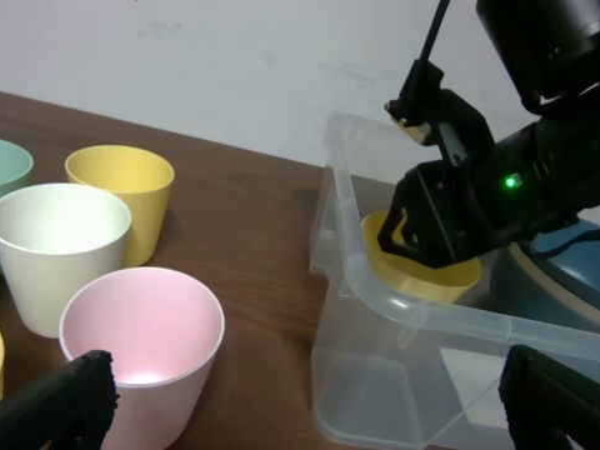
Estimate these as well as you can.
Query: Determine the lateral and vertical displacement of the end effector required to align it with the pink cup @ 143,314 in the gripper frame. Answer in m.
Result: 0.092 metres left; 0.079 metres down
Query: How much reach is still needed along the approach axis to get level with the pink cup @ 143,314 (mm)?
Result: 119 millimetres
